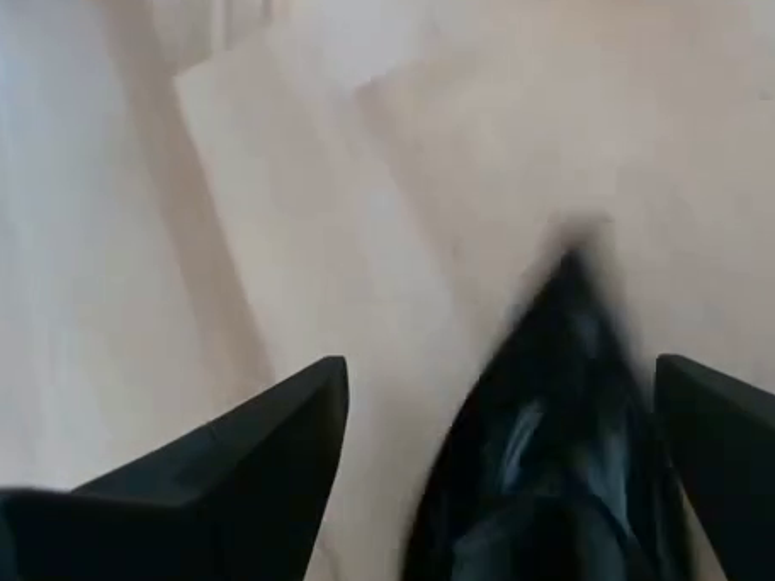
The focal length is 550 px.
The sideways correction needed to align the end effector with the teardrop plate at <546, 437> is 9 mm right.
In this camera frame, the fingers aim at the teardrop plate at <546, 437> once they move down.
